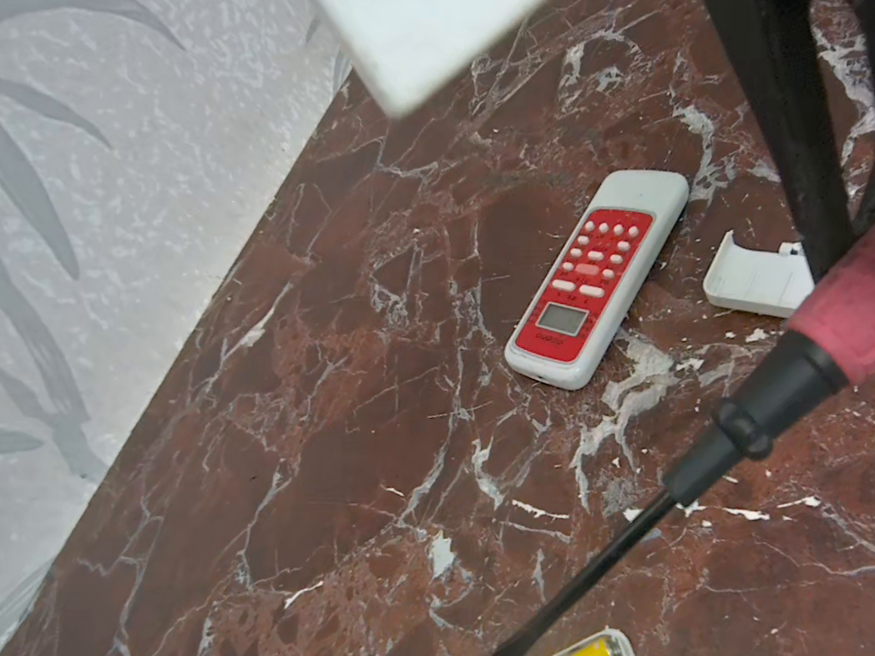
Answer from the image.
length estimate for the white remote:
13.5 cm
